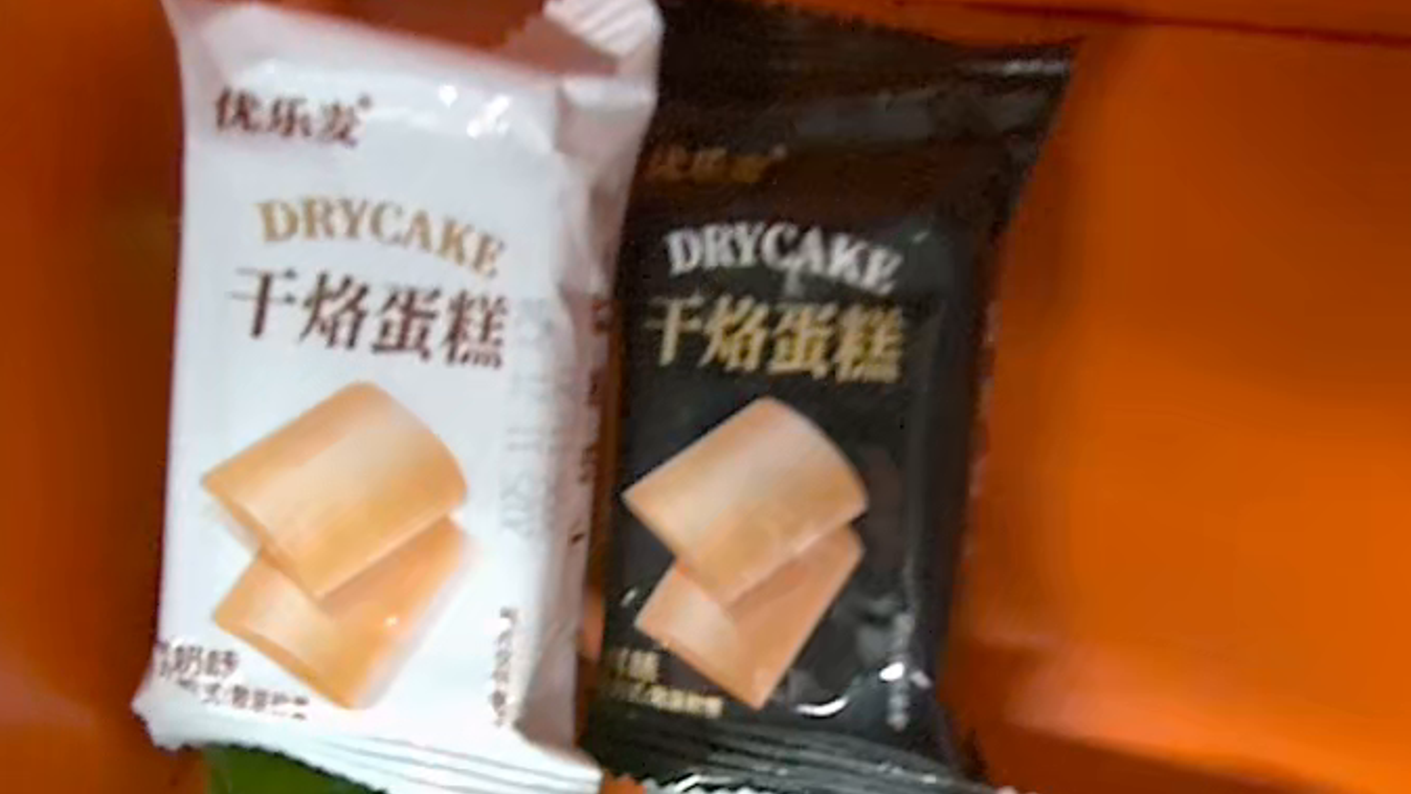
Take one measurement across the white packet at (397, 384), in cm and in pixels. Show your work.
Physical size ≈ 7.9 cm
Opposite edges: (383, 789), (410, 34)
Apparent size = √((410 − 383)² + (789 − 34)²) = 755 px
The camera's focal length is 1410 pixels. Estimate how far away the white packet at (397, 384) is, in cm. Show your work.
Depth = focal length × physical size ÷ apparent size = 1410 × 7.9 ÷ 755 = 14.8 cm
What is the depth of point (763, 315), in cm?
15.9
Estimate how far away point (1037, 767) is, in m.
0.186
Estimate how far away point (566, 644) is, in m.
0.163
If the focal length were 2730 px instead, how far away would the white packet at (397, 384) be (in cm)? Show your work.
Depth = focal length × physical size ÷ apparent size = 2730 × 7.9 ÷ 755 = 28.6 cm
